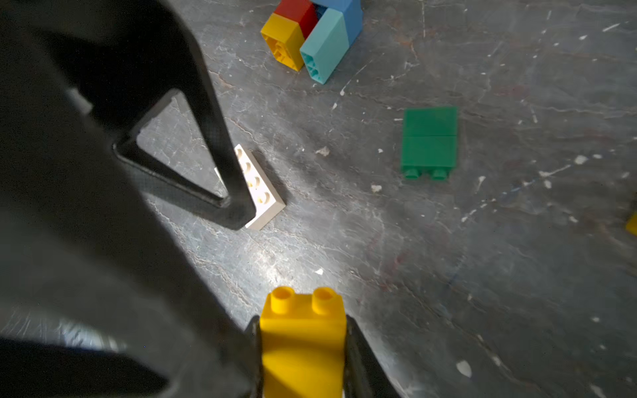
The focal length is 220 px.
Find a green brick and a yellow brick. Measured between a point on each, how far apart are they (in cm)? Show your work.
Green brick: at (432, 122), depth ≈ 14.6 cm
Yellow brick: at (304, 322), depth ≈ 7.9 cm
Offset across the image ≈ 12.1 cm
Depth offset = 14.6 − 7.9 = 6.7 cm
Total distance = √(offset across the image² + depth offset²) = √(12.1² + 6.7²) = 13.8 cm
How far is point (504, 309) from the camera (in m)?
0.128
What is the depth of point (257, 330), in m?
0.083
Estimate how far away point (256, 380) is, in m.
0.074
